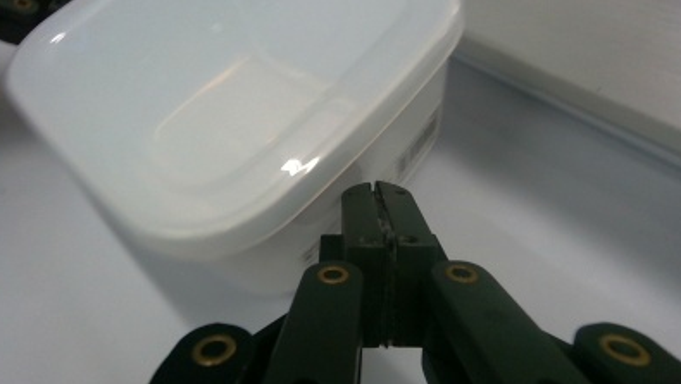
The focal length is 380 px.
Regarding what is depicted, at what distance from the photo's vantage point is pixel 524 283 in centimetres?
12.1

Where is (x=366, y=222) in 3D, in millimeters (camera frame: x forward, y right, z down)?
(88, 6, 7)

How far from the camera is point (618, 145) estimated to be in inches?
5.46

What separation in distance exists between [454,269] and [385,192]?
0.120 feet

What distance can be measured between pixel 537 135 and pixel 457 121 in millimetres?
31

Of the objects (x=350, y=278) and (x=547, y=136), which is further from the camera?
(x=547, y=136)

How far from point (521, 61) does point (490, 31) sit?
0.021 m

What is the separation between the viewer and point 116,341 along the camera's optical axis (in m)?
0.136

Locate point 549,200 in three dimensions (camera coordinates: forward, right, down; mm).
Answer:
(133, 75, 3)

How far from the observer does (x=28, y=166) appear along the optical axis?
7.42 inches

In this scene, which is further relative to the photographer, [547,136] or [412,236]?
[547,136]

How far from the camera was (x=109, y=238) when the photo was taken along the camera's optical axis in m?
0.159

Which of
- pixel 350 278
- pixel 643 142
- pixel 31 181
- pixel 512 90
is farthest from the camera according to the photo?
pixel 31 181

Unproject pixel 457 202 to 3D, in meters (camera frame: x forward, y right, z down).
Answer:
(0.139, 0.044, 0.004)

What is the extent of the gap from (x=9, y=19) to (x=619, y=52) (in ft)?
0.773

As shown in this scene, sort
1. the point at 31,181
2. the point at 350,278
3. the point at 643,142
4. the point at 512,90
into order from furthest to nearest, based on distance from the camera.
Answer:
the point at 31,181, the point at 512,90, the point at 643,142, the point at 350,278

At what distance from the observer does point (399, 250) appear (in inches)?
3.09

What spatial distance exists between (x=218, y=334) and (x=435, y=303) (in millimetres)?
38

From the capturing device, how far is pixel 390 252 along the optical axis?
0.080 metres

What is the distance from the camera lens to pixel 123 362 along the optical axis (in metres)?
0.132

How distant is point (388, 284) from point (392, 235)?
1.1 centimetres

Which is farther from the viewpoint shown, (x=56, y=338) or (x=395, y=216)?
(x=56, y=338)

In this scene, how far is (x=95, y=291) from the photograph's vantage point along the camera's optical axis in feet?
0.483
